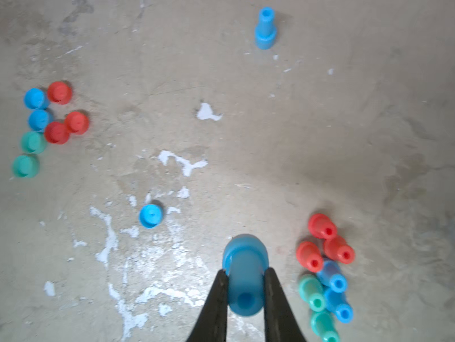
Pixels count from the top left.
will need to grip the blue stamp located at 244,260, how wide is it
0.7 inches
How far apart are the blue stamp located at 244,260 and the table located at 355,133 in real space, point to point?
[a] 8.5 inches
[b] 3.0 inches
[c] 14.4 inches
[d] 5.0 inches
a
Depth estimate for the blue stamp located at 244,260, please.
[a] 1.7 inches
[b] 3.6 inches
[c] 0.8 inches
b
